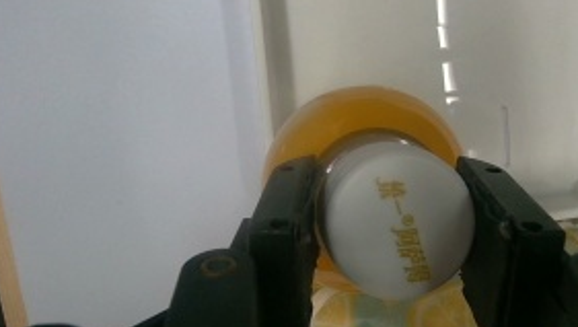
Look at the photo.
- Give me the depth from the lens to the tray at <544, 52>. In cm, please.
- approx. 24.3 cm
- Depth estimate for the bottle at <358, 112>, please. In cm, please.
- approx. 12.7 cm
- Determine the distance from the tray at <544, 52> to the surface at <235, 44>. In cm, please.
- approx. 17.5 cm
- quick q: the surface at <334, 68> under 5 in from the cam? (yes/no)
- no
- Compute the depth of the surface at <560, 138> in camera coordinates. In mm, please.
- approx. 247 mm
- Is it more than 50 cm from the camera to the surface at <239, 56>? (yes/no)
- no
